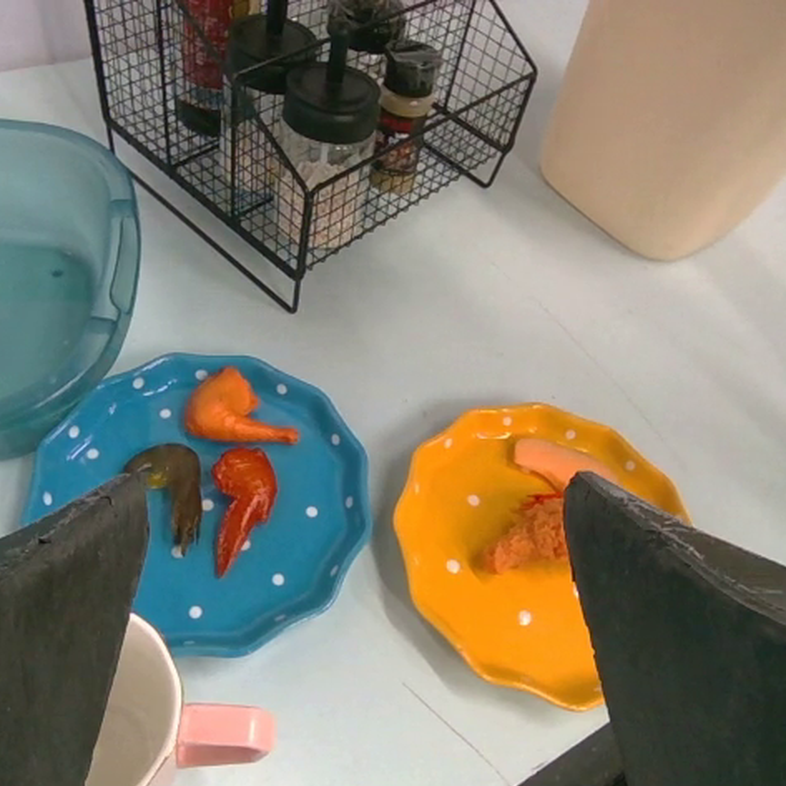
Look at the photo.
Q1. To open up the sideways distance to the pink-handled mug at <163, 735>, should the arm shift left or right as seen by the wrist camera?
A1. Right.

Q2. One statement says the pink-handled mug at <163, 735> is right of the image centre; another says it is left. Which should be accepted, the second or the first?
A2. The second.

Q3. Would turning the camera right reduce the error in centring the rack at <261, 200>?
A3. No.

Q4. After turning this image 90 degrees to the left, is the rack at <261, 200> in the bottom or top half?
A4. Bottom.

